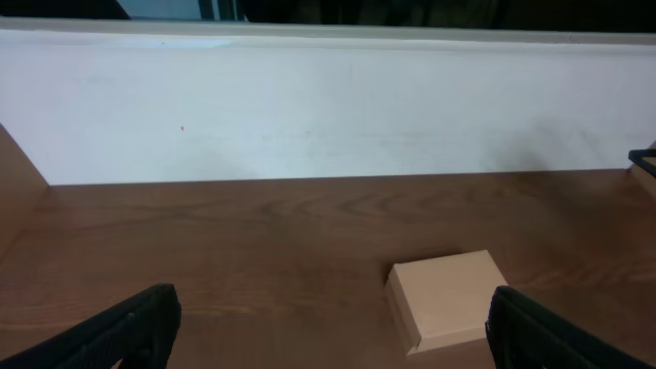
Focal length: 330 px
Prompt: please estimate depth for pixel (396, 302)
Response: approx. 63.6 cm

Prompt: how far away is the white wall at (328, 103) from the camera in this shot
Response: approx. 72.8 cm

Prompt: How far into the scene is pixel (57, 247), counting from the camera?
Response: approx. 72.1 cm

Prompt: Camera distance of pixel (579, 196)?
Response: approx. 91.8 cm

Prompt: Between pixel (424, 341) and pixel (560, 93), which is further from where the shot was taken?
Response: pixel (560, 93)

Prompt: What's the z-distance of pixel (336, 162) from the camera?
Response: approx. 85.7 cm

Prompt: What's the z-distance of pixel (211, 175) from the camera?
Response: approx. 84.9 cm

